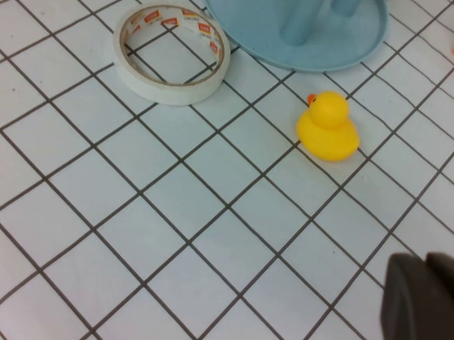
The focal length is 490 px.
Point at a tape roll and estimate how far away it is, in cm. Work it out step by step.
Location: (168, 93)
Edges: (115, 54), (229, 54)
Size in pixels = 229 - 115 = 114 px
True size ≈ 9.0 cm
Depth = focal length × true size / size in pixels = 490 × 9.0 / 114 = 38.7 cm
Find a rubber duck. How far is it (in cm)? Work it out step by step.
Location: (327, 131)
Edges: (316, 96), (336, 161)
Size in pixels = √((336 - 316)² + (161 - 96)²) = 68 px
True size ≈ 5.2 cm
Depth = focal length × true size / size in pixels = 490 × 5.2 / 68 = 37.5 cm
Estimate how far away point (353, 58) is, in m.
0.436
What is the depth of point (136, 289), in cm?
30.3
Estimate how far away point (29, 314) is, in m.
0.284
